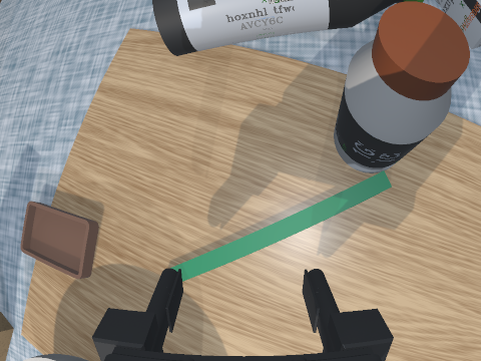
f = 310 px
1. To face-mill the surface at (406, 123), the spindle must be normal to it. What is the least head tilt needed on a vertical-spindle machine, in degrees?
67 degrees.
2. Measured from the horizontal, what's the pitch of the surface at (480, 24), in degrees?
90 degrees.
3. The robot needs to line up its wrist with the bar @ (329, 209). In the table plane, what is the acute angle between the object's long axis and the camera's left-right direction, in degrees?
23 degrees.
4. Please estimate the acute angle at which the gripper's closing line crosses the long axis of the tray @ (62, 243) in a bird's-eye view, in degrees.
12 degrees.
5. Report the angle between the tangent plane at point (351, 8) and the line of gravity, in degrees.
17 degrees.
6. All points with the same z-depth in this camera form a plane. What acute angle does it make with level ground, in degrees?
15 degrees.
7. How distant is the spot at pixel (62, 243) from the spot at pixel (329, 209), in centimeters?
18 centimetres.
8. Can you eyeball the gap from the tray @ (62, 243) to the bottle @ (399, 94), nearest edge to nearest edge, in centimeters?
16 centimetres.
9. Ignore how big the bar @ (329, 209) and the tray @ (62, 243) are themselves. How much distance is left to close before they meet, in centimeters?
6 centimetres.
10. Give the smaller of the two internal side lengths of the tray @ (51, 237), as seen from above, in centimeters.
4 centimetres.
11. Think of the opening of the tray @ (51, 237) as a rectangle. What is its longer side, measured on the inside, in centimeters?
6 centimetres.
